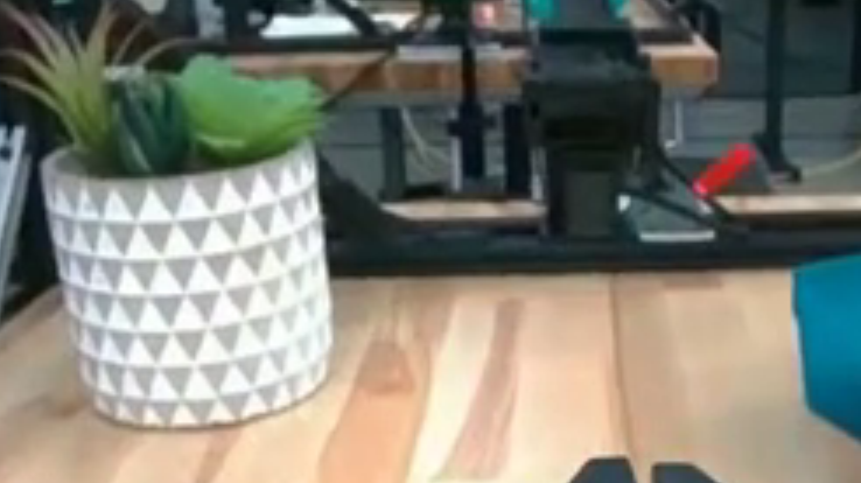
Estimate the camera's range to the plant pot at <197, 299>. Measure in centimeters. It's roughly 52.9 centimeters from the lens.
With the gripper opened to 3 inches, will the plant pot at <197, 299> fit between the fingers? No.
